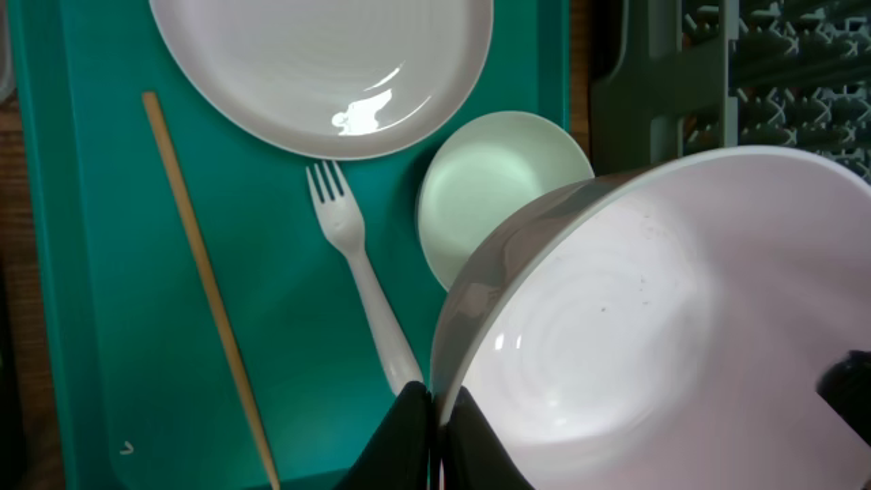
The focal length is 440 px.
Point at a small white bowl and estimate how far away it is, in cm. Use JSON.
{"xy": [509, 158], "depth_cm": 30.0}
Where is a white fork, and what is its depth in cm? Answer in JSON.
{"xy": [336, 210], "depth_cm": 26.5}
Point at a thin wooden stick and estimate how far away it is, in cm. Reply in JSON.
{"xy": [150, 97], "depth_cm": 23.2}
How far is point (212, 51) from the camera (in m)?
0.238
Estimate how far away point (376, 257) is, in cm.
28.1
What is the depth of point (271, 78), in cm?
25.0
